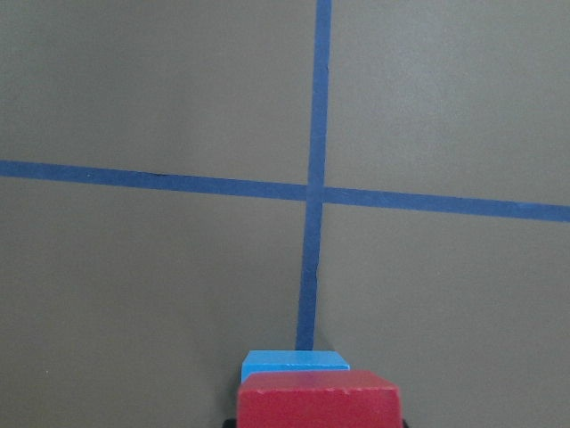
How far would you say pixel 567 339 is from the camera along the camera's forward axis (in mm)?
232

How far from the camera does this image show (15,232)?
0.792 ft

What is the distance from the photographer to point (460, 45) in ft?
0.868

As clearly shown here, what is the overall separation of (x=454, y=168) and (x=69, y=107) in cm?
24.0

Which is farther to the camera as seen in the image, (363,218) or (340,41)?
(340,41)

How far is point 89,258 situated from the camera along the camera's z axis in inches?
9.41

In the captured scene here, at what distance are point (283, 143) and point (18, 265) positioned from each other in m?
0.170

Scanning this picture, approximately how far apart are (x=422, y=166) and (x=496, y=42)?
9.8 cm

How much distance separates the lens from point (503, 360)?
0.754 feet

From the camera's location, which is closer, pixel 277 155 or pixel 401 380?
pixel 401 380

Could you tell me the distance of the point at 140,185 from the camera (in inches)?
9.71

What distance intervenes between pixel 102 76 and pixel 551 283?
29.7 cm

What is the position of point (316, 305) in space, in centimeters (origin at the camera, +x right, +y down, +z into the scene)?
(1.8, 5.1, 23.5)

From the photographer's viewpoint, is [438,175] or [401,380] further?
[438,175]

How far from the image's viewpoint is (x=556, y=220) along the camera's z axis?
0.244 m

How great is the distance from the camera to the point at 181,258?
0.239 m

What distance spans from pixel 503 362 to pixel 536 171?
0.114m

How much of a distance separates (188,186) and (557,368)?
23.4 cm

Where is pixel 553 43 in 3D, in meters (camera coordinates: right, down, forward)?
(0.173, -0.111, 0.265)

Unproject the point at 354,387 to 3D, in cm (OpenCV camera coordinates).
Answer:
(2.4, 5.9, 14.2)

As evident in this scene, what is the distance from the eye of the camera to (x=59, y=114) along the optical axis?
25.5 cm
